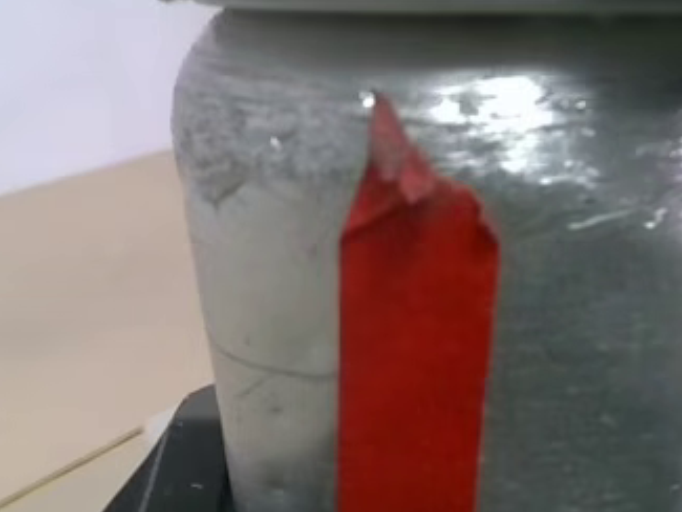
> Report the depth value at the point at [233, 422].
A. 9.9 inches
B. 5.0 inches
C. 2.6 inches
C
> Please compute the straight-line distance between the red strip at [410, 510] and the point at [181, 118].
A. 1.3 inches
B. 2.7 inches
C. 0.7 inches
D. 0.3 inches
A
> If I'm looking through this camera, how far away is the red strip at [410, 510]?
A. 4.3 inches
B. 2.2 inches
B
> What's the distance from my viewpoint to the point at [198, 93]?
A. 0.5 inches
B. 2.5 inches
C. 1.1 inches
B
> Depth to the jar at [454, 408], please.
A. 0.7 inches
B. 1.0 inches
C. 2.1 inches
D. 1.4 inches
C
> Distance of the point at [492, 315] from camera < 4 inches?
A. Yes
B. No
A
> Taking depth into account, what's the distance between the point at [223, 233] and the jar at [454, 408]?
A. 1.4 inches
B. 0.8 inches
B
